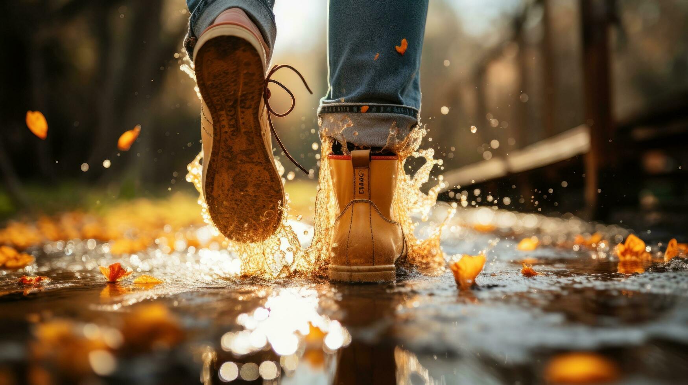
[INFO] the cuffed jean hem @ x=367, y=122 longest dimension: 13.3 cm
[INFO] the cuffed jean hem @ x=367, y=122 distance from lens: 98.5 cm
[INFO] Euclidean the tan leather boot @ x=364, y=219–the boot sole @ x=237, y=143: 20.3 cm
